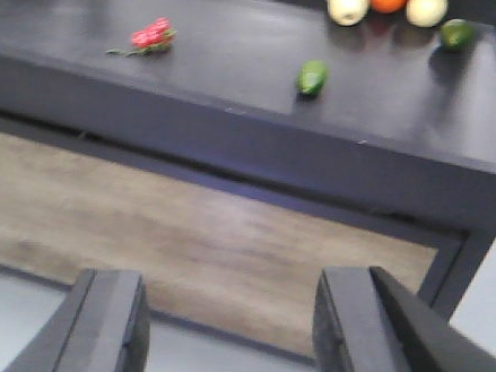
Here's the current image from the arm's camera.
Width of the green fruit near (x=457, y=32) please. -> My estimate is 0.066m.
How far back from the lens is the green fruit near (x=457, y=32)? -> Around 1.140m.
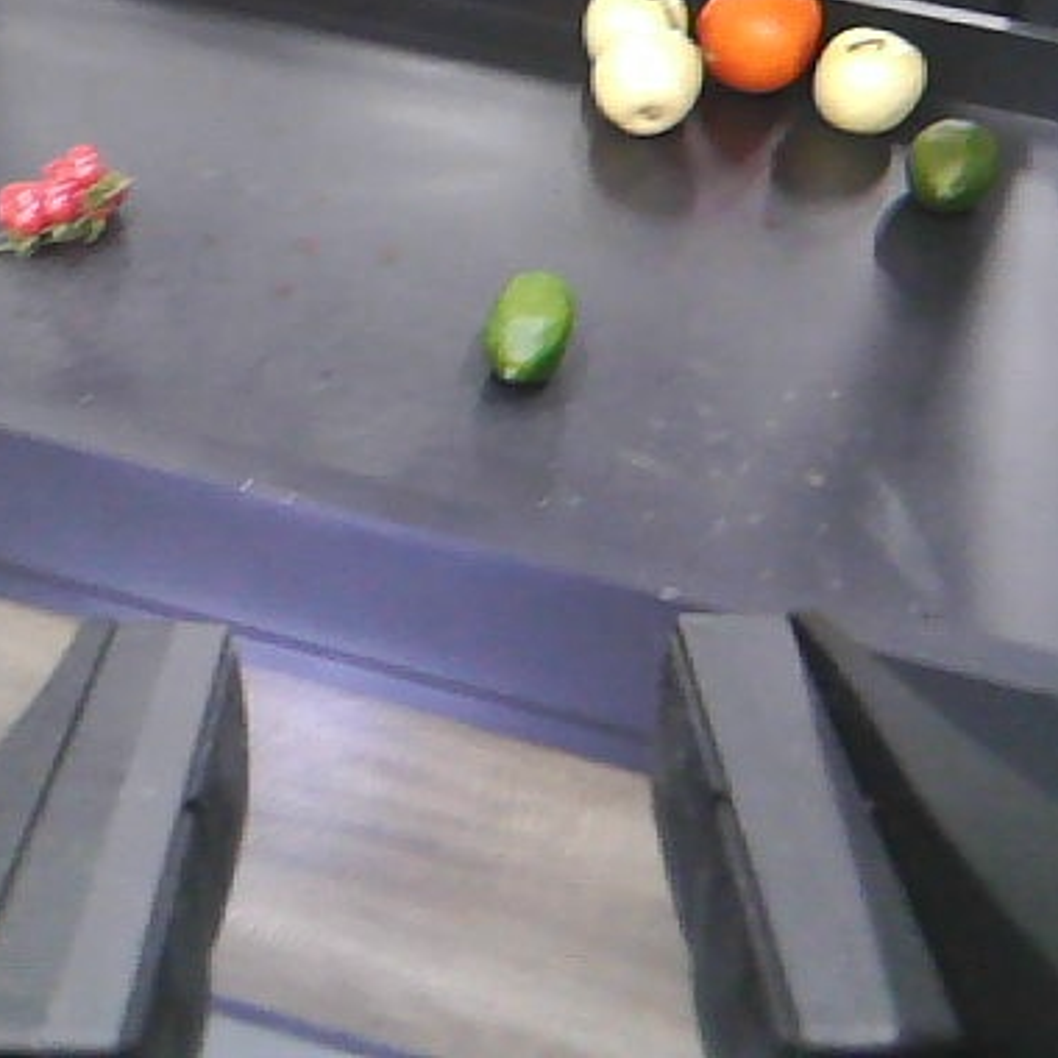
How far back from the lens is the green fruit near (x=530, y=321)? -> Around 0.784m.
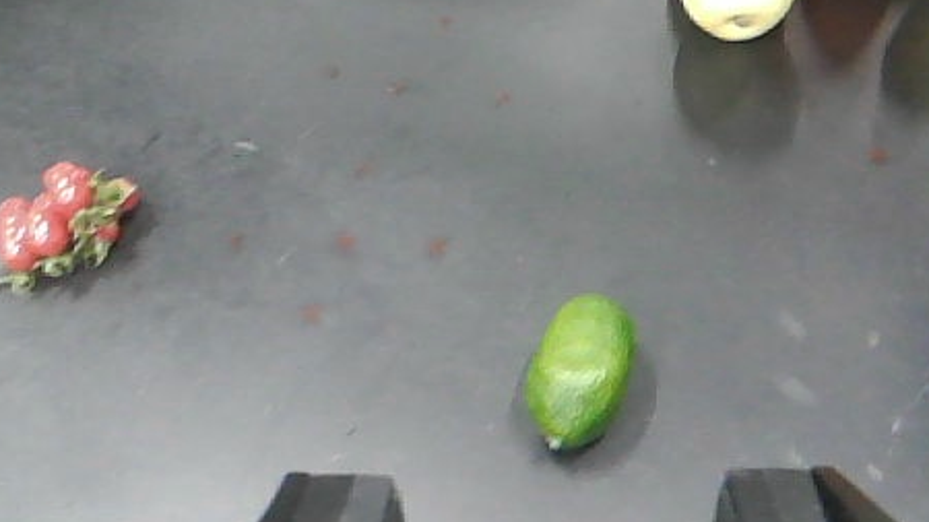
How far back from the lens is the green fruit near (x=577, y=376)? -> Around 0.487m.
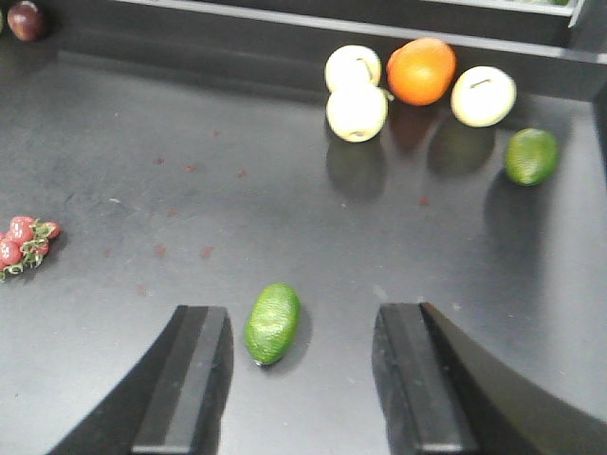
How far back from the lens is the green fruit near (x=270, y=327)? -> Around 0.448m.
